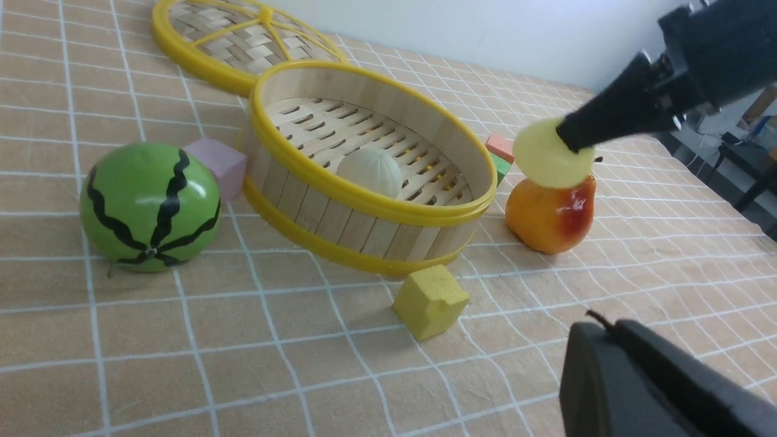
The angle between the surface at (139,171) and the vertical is 63°.
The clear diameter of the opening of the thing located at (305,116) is 0.215 m.
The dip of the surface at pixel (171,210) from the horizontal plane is 50°.
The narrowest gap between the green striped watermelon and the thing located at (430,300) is 0.128 m.
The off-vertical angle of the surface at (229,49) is 67°.
